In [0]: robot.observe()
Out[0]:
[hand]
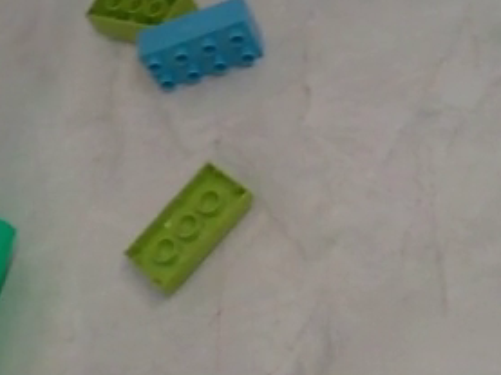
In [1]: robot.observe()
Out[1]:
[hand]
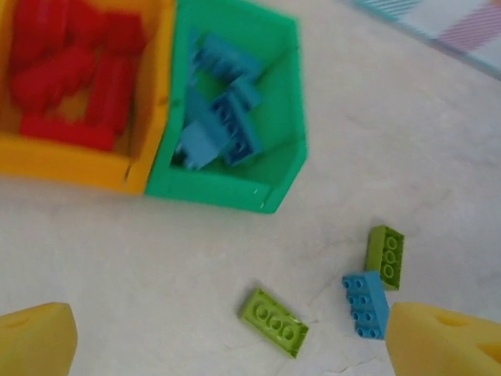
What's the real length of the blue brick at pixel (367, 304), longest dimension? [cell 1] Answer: around 0.064 meters
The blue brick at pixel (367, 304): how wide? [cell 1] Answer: around 0.037 meters
